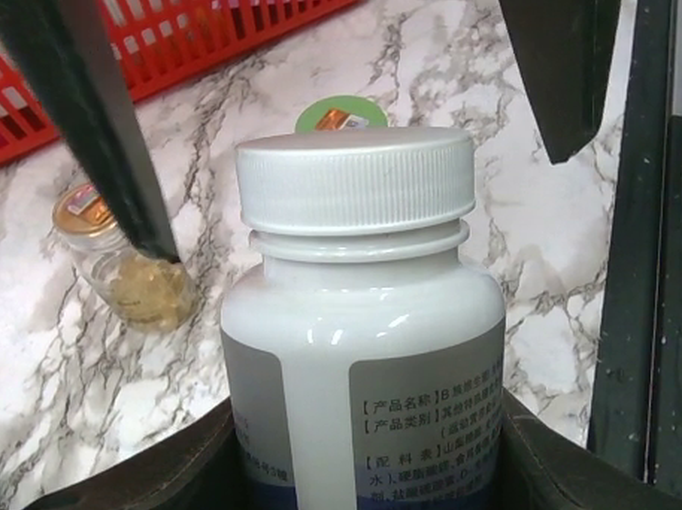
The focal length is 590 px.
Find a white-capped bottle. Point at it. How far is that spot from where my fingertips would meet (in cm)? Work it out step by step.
Where the fingertips would meet: pixel (378, 397), depth ≈ 14.9 cm
White-capped bottle: pixel (364, 334), depth ≈ 8.3 cm
Forward = object depth − fingertip depth = 8.3 − 14.9 = -6.6 cm
Right of the fingertips ≈ 0.1 cm
Down from the fingertips ≈ -1.7 cm
Total distance = √(forward² + right² + down²) = √((-6.6)² + 0.1² + (-1.7)²) = 6.8 cm
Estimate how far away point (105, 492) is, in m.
0.080
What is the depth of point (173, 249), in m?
0.099
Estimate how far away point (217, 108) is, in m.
0.476
